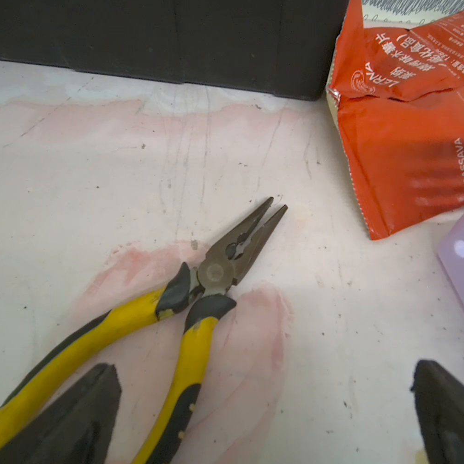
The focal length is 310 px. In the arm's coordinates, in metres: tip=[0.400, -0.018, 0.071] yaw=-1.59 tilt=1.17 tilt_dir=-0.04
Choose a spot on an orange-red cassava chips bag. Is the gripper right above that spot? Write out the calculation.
Orange-red cassava chips bag: pixel (430, 88)
Going straight down, the gripper lands at: (260, 409)
Gap right in the image ~ 0.129 m
Gap up in the image ~ 0.198 m
Image right, in the arm's axes = (cos(yaw), sin(yaw)) = (cos(-1.59), sin(-1.59)) = (-0.019, -1.000)
Image up, in the arm's axes = (-sin(yaw), cos(yaw)) = (1.000, -0.019)
Move = gap right * image right + gap up * image up = 0.129 * (-0.019, -1.000) + 0.198 * (1.000, -0.019) = (0.196, -0.133) m
New position = tip + move = (0.400, -0.018) + (0.196, -0.133) = (0.596, -0.151) m
Length of the move = sqrt(0.196**2 + (-0.133)**2) = 0.237 m
Lined up (within 0.02 m)? 0.237 >= 0.02, so no
